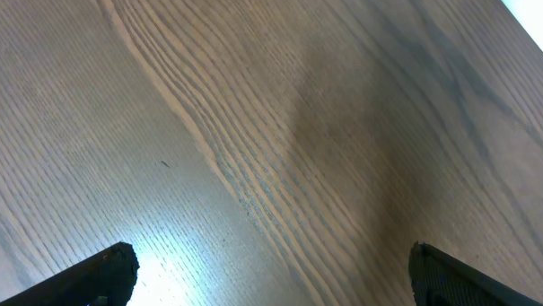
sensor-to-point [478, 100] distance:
30.0 cm.
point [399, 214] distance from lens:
28.2 cm.
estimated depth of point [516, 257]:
28.3 cm.
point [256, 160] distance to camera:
27.9 cm.
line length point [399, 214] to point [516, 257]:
12.4 cm.
